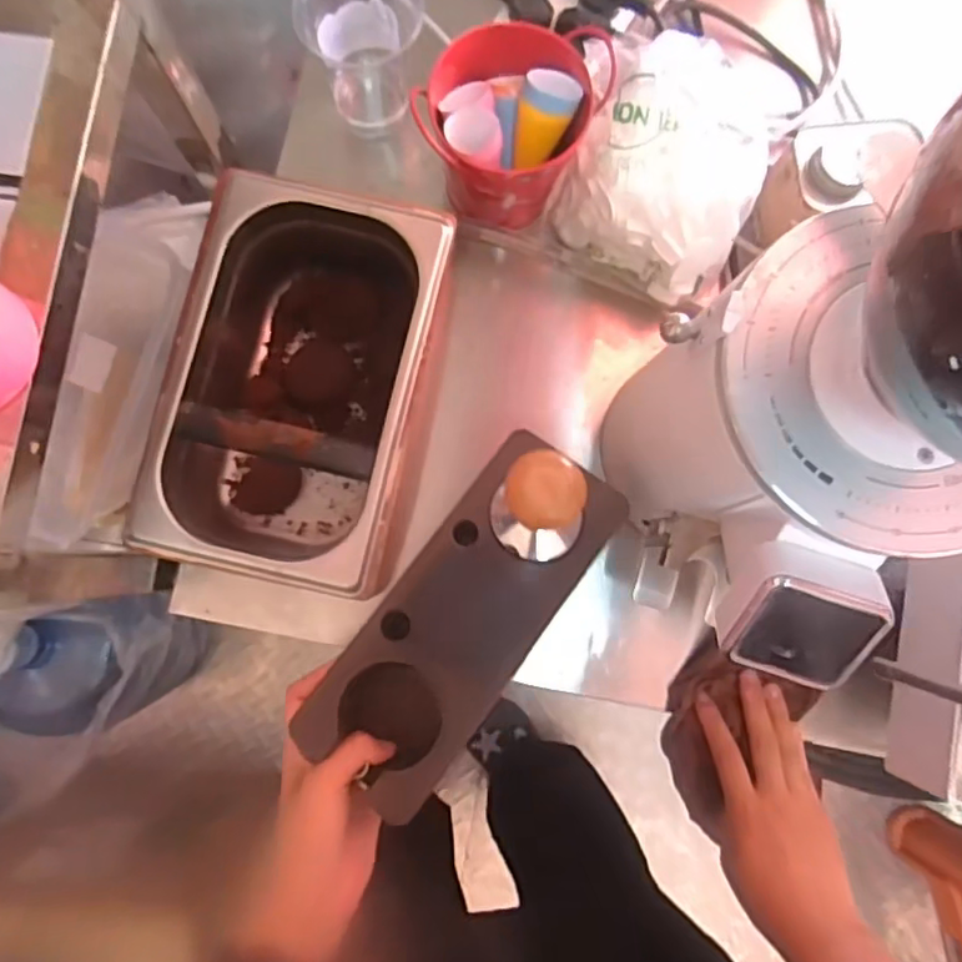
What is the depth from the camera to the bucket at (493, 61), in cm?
55.1
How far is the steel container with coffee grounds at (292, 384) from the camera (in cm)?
52.6
